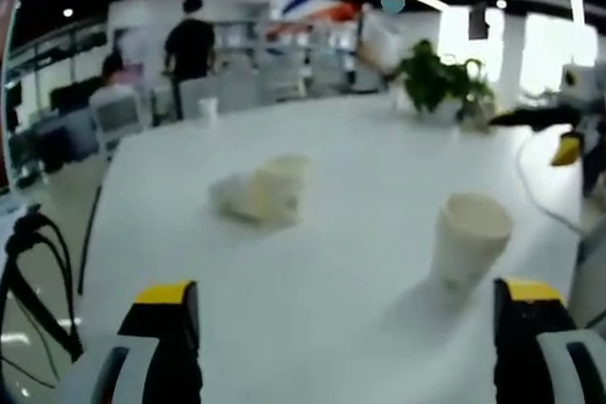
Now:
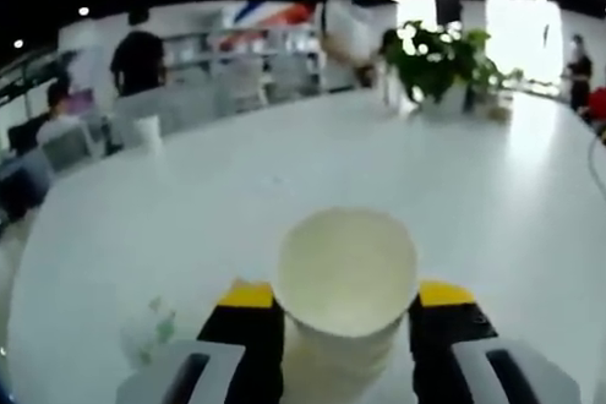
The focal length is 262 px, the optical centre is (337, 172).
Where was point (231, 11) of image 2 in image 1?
[280, 4]
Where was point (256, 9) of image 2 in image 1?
[304, 3]
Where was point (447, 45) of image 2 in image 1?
[445, 68]
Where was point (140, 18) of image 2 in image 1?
[194, 7]
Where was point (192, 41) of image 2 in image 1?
[240, 28]
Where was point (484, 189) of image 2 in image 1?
[428, 171]
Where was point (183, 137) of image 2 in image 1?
[235, 116]
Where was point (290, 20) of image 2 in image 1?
[336, 17]
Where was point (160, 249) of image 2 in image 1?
[223, 176]
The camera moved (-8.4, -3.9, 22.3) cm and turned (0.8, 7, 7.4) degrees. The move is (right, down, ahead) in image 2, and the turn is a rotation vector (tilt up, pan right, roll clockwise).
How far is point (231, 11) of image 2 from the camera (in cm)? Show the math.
Same point in image 1: (280, 4)
Lens distortion: too large to triangulate
Depth by eye ≈ 412.1 cm
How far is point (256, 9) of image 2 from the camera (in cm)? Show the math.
Same point in image 1: (304, 3)
Lens distortion: too large to triangulate
Depth by eye ≈ 445.3 cm
